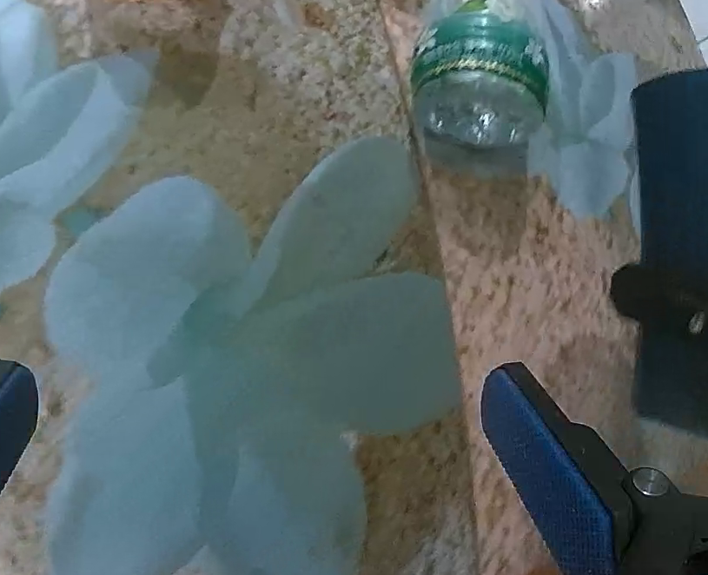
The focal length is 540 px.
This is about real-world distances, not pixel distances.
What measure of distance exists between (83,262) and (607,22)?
1.200 ft

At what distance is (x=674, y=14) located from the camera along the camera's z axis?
1.183 feet

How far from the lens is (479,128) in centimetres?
23.5

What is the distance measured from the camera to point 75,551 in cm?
18.1

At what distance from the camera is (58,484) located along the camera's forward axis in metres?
0.181

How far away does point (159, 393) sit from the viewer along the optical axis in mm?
199

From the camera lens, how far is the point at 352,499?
0.223 m

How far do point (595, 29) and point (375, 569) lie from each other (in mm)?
351

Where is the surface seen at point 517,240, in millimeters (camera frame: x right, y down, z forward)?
(84, -22, 264)

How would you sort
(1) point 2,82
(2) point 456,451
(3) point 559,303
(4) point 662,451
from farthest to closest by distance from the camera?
(4) point 662,451 → (3) point 559,303 → (2) point 456,451 → (1) point 2,82

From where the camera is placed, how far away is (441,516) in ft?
0.779

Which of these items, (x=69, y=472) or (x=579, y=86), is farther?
(x=579, y=86)

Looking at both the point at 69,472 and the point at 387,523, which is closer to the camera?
the point at 69,472

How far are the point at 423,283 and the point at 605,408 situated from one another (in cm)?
14.0

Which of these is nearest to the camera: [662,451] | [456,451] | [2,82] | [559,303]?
[2,82]

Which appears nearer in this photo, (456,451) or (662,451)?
(456,451)

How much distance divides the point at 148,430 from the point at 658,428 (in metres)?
0.295

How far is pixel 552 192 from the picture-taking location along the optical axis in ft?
0.909

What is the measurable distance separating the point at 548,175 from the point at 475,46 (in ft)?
0.345

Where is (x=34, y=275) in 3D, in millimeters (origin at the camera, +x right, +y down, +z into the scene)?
(-126, -2, 185)

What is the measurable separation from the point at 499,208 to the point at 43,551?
264 mm

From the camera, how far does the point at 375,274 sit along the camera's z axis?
0.235 metres

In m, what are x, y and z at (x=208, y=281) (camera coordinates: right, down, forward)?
(-0.058, -0.002, 0.210)
